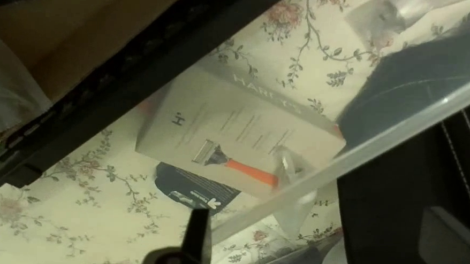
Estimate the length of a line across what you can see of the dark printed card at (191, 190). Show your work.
Real size ≈ 10.1 cm
Edge pixels: (154, 177), (229, 204)
Apparent size = √((229 - 154)² + (204 - 177)²) = 80 px
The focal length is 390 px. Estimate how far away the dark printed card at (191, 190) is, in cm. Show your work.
Distance from the camera = focal length · real size / apparent size = 390 · 10.1 / 80 = 49.2 cm
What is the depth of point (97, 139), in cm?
42.8
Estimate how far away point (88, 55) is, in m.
0.31
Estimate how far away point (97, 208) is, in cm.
48.9
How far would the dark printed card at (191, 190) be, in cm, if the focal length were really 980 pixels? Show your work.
Distance from the camera = focal length · real size / apparent size = 980 · 10.1 / 80 = 123.7 cm
